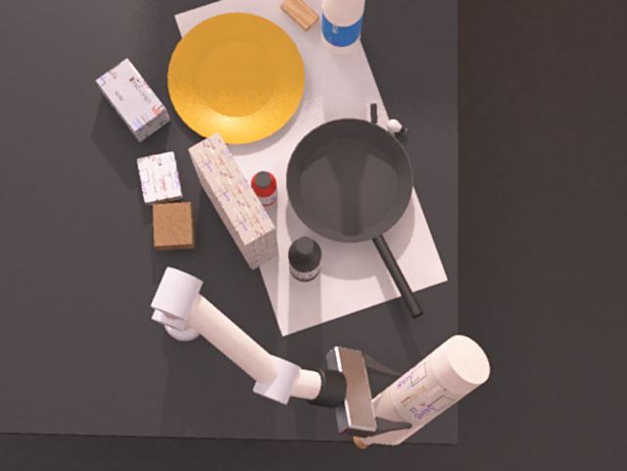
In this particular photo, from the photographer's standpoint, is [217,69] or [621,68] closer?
[217,69]

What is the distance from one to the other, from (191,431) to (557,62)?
1.51 m

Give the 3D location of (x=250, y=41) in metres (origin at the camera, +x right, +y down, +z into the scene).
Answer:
(-0.123, -0.378, 2.305)

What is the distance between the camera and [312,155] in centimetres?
226.5

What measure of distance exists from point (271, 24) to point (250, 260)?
0.49 metres

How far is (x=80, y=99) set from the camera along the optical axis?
2.29m

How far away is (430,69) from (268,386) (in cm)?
78.0

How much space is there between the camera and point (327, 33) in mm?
2229

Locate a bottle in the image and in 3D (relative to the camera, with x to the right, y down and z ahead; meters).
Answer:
(429, 389), at (0.190, 0.251, 1.930)

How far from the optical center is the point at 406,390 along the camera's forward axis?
196.9 cm

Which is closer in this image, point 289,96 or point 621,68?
point 289,96

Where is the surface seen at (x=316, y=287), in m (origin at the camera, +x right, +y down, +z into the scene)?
(0.006, 0.099, 2.222)

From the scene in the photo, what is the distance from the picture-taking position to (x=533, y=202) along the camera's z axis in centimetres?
303.1

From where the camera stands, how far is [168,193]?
2225 mm

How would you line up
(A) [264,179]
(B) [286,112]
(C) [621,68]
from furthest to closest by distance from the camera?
(C) [621,68], (B) [286,112], (A) [264,179]

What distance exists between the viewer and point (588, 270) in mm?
3000

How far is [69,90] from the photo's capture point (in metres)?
2.29

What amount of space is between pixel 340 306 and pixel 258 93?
1.453 ft
